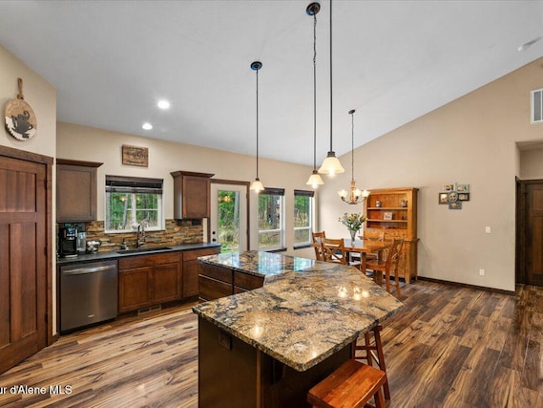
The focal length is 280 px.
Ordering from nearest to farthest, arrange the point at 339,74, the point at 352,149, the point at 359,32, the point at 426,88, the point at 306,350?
the point at 306,350 < the point at 359,32 < the point at 339,74 < the point at 426,88 < the point at 352,149

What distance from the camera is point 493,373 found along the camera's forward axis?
2.57 metres

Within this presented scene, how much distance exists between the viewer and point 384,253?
570cm

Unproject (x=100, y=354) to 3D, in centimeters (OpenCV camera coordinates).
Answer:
(-181, 159, 300)

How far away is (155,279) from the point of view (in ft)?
13.5

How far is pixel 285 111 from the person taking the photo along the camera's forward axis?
14.7ft

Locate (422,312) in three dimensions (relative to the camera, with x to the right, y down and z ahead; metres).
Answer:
(2.21, 1.59, 4.01)

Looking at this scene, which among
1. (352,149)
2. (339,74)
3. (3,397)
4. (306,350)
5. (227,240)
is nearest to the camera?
(306,350)

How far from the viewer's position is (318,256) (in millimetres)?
5143

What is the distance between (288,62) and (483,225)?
4.53m

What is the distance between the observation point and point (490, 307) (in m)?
4.18

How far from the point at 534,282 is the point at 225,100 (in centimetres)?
671

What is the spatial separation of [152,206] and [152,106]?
1698 millimetres

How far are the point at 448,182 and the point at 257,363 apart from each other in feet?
17.9

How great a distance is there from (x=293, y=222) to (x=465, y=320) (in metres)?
4.01

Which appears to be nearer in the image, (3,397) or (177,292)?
(3,397)

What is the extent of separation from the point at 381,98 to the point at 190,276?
4312 millimetres

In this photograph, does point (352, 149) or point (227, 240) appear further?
point (352, 149)

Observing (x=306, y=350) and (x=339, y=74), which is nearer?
(x=306, y=350)

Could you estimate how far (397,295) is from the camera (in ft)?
15.3

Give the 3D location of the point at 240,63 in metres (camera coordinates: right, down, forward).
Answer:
(-0.36, -1.63, 3.24)

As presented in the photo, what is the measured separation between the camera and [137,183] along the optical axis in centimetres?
452

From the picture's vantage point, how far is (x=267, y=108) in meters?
4.28
